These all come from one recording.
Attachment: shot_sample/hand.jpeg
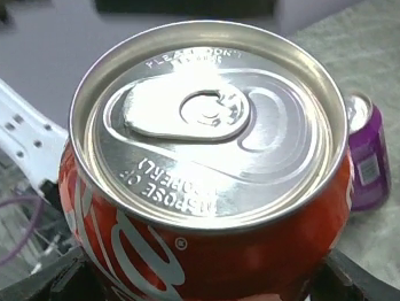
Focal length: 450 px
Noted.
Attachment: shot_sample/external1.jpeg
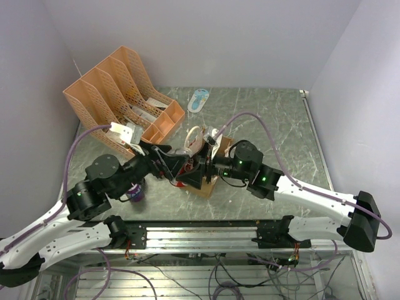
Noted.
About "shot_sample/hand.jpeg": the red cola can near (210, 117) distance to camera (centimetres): 8.7
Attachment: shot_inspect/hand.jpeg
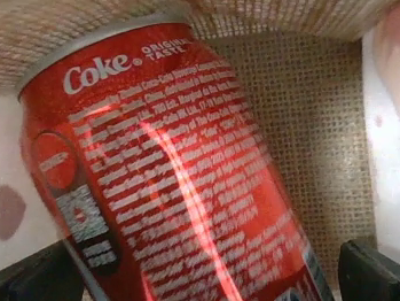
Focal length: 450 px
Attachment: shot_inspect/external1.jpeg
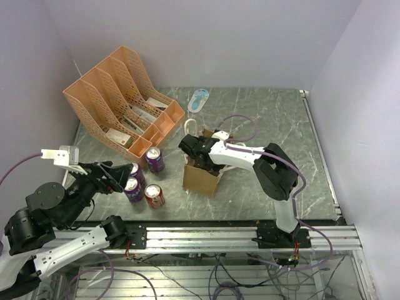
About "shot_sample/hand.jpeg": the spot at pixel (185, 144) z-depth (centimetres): 8.5
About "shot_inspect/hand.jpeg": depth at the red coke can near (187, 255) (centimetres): 10.5
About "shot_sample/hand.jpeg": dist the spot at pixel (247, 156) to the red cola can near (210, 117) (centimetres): 1.1
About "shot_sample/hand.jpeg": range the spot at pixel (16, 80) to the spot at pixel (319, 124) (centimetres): 67.2
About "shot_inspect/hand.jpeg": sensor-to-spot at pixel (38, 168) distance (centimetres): 11.5
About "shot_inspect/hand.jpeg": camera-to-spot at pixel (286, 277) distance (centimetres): 11.1
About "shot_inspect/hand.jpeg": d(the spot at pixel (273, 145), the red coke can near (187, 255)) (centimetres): 6.7
